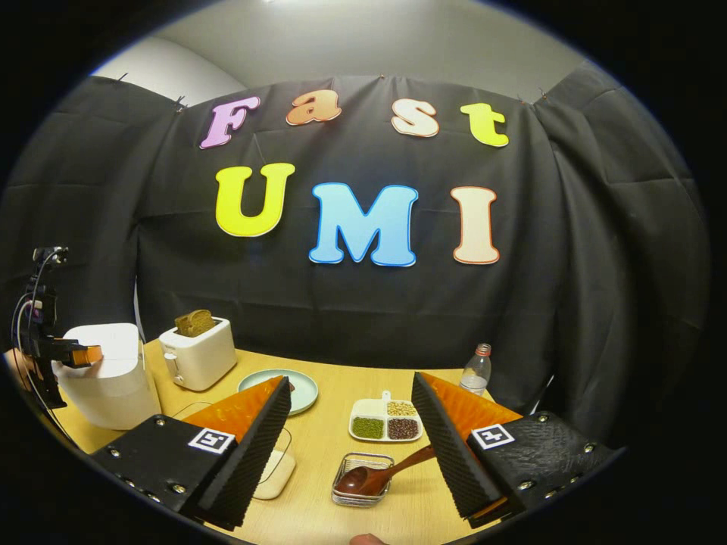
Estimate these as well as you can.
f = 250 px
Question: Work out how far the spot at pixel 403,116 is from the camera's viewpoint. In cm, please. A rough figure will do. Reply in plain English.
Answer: The z-distance from the camera to the spot at pixel 403,116 is 76 centimetres.

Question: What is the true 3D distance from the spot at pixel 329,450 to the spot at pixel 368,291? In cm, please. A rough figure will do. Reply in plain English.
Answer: The Euclidean distance from the spot at pixel 329,450 to the spot at pixel 368,291 measures 54 centimetres.

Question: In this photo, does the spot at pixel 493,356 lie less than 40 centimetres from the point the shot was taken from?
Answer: Nope.

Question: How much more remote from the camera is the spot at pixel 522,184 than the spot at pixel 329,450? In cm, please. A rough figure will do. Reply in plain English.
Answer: Behind the spot at pixel 329,450, at a greater camera distance, sits the spot at pixel 522,184, by 40 centimetres.

